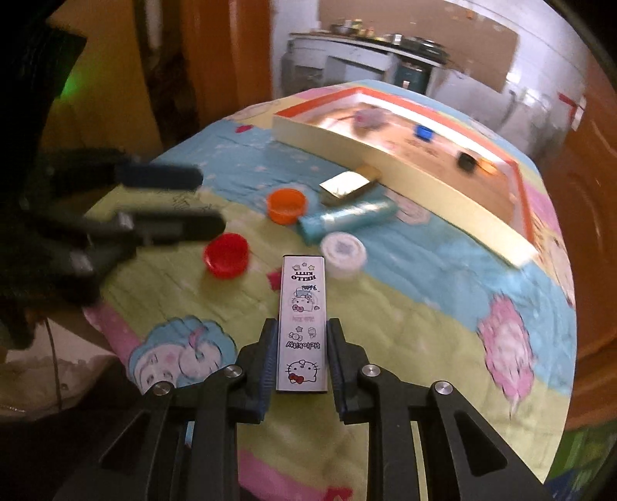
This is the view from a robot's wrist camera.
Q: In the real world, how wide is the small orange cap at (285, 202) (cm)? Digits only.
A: 3.0
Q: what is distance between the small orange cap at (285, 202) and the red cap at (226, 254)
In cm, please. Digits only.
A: 6.1
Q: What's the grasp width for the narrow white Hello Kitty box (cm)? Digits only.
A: 2.3
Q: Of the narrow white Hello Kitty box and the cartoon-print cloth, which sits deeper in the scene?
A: cartoon-print cloth
